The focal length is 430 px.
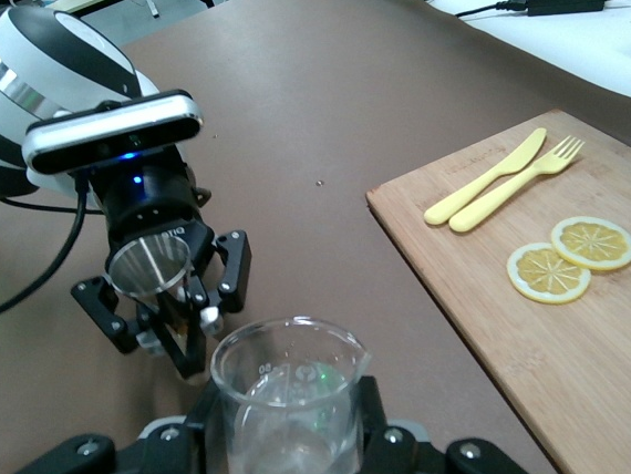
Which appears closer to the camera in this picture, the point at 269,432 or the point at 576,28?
the point at 269,432

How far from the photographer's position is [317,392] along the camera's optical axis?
0.511 ft

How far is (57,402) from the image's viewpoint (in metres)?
0.396

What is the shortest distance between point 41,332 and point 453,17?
2.572ft

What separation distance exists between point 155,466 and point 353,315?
28.0 centimetres

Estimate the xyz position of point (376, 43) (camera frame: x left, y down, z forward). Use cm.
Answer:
(-10.9, -34.2, 75.9)

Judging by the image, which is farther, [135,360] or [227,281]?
[135,360]

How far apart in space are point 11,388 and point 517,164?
54.7cm

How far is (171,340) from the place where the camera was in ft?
0.848

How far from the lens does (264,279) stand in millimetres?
432

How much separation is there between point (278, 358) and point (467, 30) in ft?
2.304

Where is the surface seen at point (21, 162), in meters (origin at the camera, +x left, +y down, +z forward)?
(0.223, -0.057, 0.328)

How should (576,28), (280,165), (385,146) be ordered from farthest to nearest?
(576,28)
(280,165)
(385,146)

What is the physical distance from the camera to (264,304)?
409mm

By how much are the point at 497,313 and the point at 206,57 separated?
87.9 cm

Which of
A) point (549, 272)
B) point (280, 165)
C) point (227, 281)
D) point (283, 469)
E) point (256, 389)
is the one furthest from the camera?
point (280, 165)

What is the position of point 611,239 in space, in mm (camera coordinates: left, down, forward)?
(-231, 2, 327)

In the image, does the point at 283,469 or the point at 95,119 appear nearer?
the point at 283,469

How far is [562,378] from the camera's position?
0.272 metres

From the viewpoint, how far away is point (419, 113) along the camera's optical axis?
564 millimetres

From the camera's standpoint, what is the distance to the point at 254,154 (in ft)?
1.999

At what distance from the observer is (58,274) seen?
53.9 centimetres

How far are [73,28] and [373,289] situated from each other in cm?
31.3
